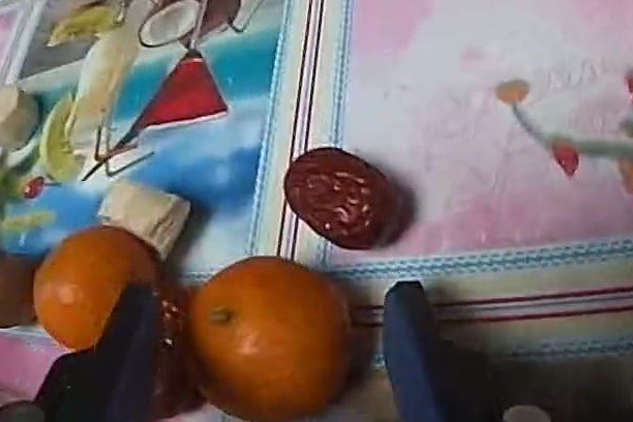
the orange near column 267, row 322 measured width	31 millimeters
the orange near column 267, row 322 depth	115 millimeters
